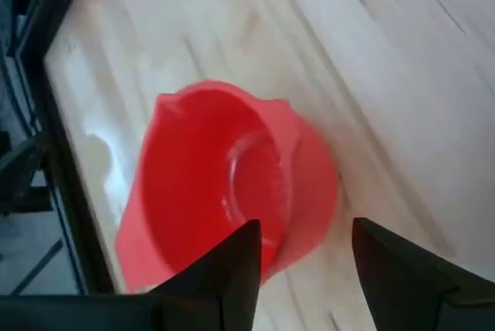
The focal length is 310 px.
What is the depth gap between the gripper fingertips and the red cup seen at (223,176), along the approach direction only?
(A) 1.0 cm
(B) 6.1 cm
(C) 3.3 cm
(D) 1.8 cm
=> B
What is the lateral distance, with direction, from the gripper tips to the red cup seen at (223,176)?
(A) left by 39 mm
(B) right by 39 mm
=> A
